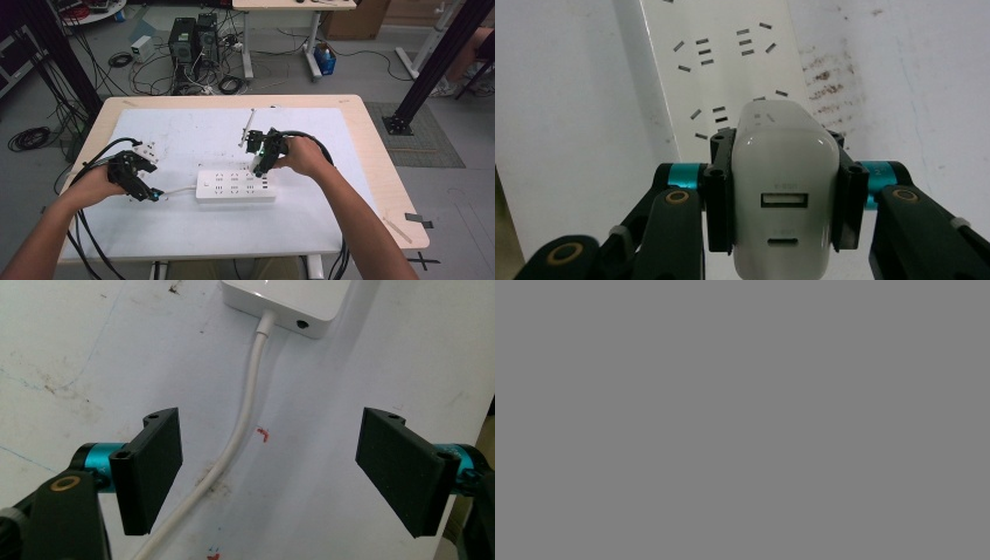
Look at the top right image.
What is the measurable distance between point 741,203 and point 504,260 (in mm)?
227

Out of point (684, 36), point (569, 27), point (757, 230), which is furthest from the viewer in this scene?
point (569, 27)

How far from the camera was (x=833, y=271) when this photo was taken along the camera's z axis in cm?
20.5

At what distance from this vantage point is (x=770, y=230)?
0.081 meters

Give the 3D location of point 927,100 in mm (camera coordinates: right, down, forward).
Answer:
(136, -29, 199)

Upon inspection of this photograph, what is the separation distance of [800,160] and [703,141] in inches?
3.93

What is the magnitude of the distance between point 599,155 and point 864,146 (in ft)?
0.622

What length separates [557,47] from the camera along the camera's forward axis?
188 mm

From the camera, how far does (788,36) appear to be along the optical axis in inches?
6.50

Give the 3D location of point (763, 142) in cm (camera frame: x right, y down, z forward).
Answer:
(0.6, 0.1, 7.5)

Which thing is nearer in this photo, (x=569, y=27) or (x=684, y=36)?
(x=684, y=36)

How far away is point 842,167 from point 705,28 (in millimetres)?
123

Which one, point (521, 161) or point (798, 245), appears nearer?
point (798, 245)

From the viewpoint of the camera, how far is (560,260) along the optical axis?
0.053 meters

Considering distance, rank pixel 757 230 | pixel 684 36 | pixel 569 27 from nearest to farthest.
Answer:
pixel 757 230 → pixel 684 36 → pixel 569 27

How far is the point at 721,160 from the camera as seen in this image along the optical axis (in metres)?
0.083

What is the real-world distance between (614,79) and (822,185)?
0.551 feet

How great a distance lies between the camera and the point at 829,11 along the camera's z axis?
0.193m

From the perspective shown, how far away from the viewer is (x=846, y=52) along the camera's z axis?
0.639ft

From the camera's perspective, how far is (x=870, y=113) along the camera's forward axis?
0.198 m

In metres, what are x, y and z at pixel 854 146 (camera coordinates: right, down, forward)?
(0.082, 0.005, 0.199)

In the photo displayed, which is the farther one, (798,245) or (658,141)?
(658,141)

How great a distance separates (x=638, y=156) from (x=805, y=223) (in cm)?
14.7
